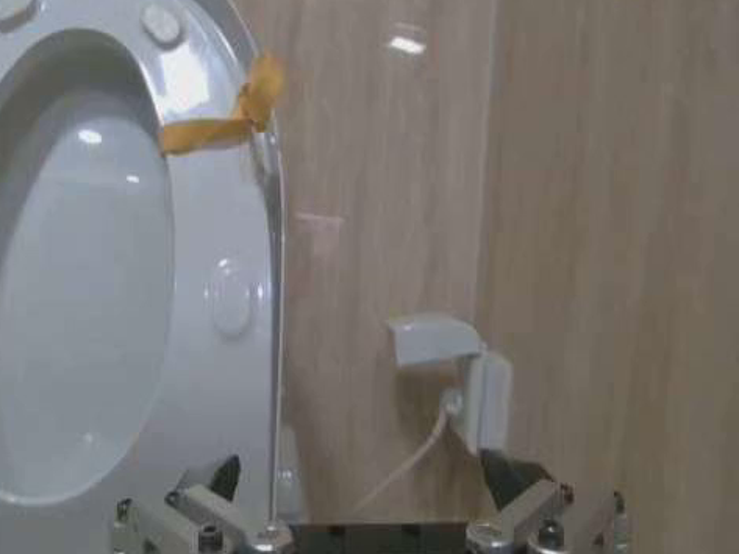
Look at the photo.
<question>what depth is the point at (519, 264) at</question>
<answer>0.646 meters</answer>
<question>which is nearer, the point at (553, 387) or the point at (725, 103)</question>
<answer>The point at (725, 103)</answer>
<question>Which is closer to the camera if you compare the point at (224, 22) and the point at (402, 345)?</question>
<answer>The point at (224, 22)</answer>
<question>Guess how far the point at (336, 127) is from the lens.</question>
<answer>0.671 meters</answer>
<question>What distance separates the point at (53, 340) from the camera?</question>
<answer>0.418 meters</answer>
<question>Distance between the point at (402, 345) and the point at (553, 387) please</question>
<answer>0.183 meters</answer>
